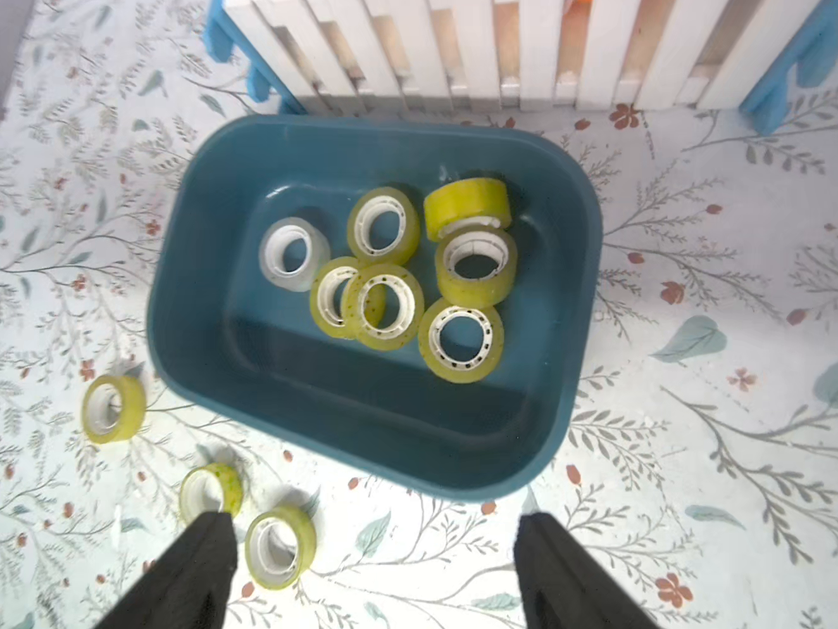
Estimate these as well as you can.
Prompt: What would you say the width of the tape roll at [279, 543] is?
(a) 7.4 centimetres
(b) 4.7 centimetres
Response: (b)

